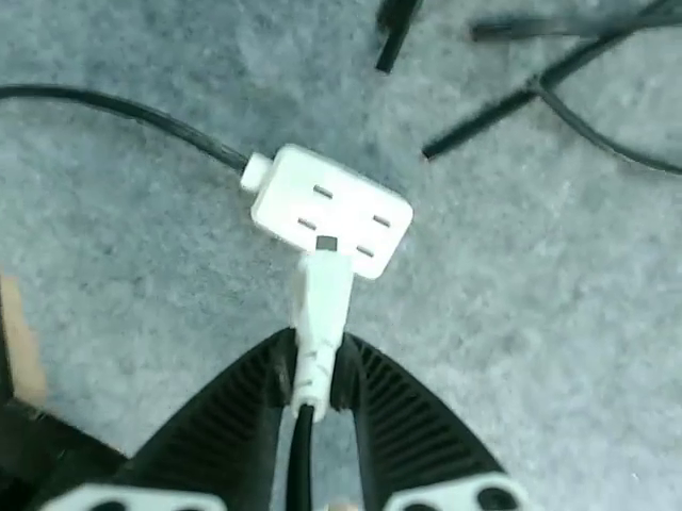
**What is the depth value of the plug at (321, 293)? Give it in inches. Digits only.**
4.7

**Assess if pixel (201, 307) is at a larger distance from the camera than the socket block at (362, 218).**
Yes

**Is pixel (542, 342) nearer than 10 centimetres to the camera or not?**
No

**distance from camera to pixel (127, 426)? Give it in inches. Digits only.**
8.3

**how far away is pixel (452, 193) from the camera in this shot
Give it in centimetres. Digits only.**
17.4

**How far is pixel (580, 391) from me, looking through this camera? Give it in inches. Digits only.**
8.2

